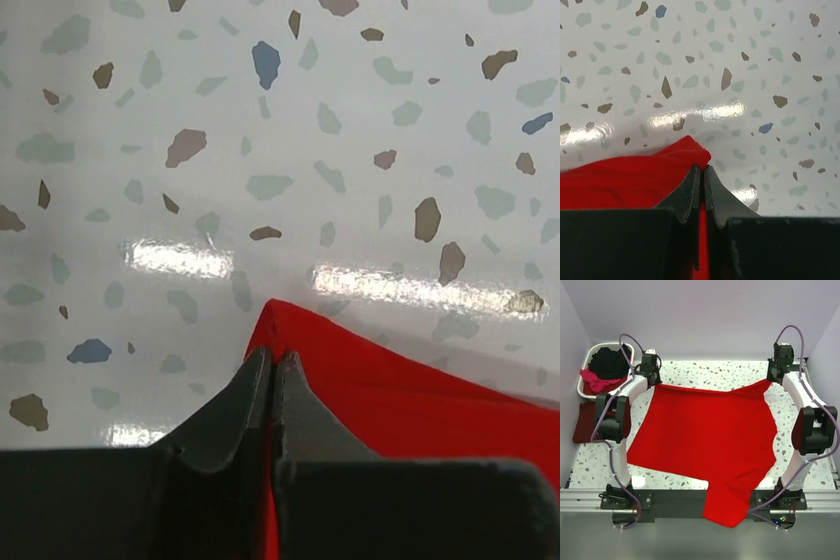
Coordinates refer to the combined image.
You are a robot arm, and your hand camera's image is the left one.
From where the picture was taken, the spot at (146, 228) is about 20.9 centimeters away.
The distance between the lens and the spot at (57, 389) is 21.0 centimeters.
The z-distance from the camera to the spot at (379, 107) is 20.8 centimeters.
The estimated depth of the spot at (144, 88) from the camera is 20.9 centimeters.
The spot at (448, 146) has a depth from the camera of 20.8 centimeters.
